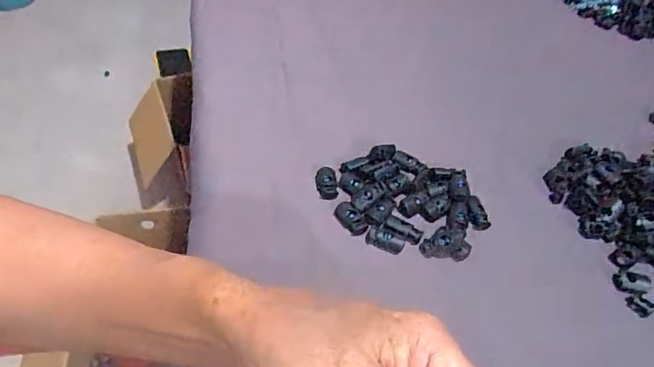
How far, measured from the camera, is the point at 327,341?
0.636 ft

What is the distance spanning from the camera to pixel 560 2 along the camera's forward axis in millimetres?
703

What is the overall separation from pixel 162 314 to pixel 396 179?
9.04 inches

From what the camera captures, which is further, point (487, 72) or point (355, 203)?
point (487, 72)

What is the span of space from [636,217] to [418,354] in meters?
0.27

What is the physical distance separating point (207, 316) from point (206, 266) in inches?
1.05

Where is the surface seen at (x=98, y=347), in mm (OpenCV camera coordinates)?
(-117, 84, 259)

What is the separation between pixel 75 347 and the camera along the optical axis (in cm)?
26.4

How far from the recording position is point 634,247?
14.68 inches

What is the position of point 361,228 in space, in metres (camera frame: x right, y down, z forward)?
(0.025, 0.033, 0.372)

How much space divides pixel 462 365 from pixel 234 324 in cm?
9.2

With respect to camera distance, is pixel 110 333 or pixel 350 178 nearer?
pixel 110 333

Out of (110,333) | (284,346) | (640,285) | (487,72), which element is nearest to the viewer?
(284,346)

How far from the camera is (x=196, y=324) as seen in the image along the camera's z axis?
0.723 ft

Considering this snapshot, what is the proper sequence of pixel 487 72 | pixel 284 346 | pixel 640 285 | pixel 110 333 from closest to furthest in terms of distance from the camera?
1. pixel 284 346
2. pixel 110 333
3. pixel 640 285
4. pixel 487 72

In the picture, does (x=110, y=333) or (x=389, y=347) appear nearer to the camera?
(x=389, y=347)

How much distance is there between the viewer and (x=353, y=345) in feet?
0.63

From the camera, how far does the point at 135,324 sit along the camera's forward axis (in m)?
0.24

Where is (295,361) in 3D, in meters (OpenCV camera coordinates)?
(-0.012, 0.067, 0.190)

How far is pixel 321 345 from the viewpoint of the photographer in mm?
193

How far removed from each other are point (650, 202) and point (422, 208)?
6.59 inches

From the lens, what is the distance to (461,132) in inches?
40.86

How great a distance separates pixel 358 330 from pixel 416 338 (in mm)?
23
